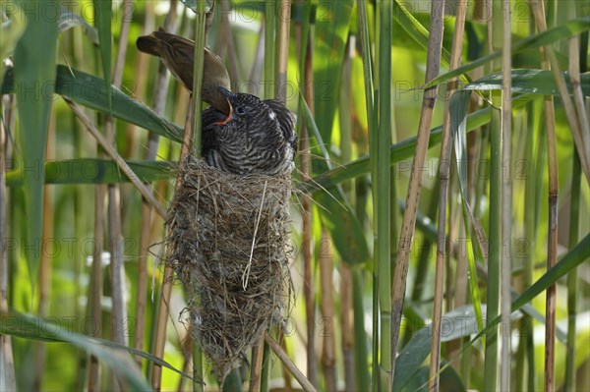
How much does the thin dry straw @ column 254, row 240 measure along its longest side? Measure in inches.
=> 4 in
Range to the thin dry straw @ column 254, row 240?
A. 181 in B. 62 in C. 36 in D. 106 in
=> C
